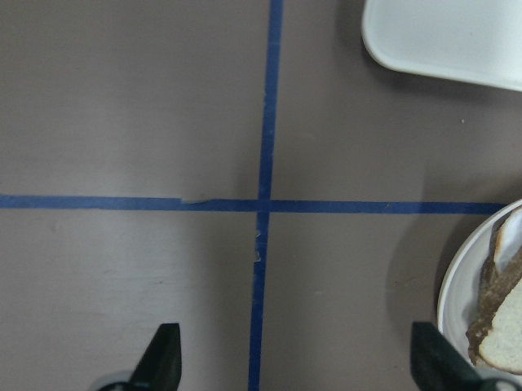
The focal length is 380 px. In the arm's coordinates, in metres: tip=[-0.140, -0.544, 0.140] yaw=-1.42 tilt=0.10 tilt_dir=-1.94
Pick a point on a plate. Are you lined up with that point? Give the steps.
Plate: pixel (459, 291)
Spot straight below the gripper: (263, 239)
Gap right in the image ≈ 0.163 m
Gap up in the image ≈ -0.050 m
Image right, in the arm's axes = (cos(yaw), sin(yaw)) = (cos(-1.42), sin(-1.42)) = (0.150, -0.989)
Image up, in the arm's axes = (-sin(yaw), cos(yaw)) = (0.989, 0.150)
Move = gap right * image right + gap up * image up = 0.163 * (0.150, -0.989) + (-0.050) * (0.989, 0.150) = (-0.025, -0.169) m
Target = tip + move = (-0.140, -0.544) + (-0.025, -0.169) = (-0.165, -0.713) m
Length of the move = sqrt((-0.025)^2 + (-0.169)^2) = 0.171 m
Lined up (within 0.02 m)? 0.171 >= 0.02, so no
